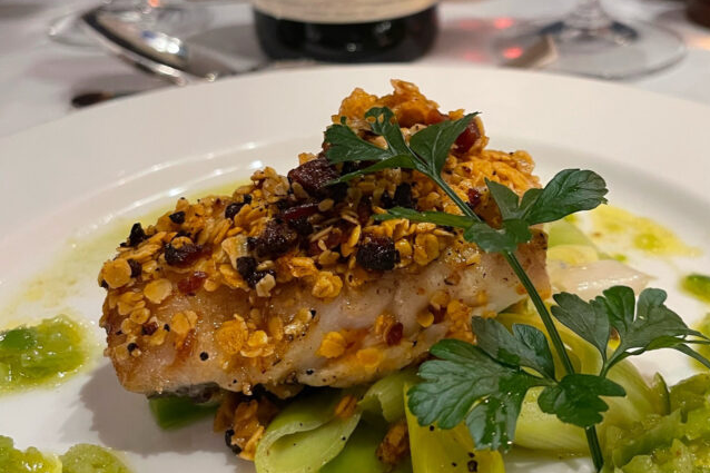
Question: how long is the thing, the flat-leaf parsley sprig
In centimetres, please.
Answer: 10.4 cm

Question: Before I pick it up, is the seared fish fillet wider than 10 cm?
Answer: No

Question: How much length does the seared fish fillet have, in centimetres?
Answer: 12.0 cm

Question: i need the depth for the flat-leaf parsley sprig
In centimetres, please.
Answer: 31.8 cm

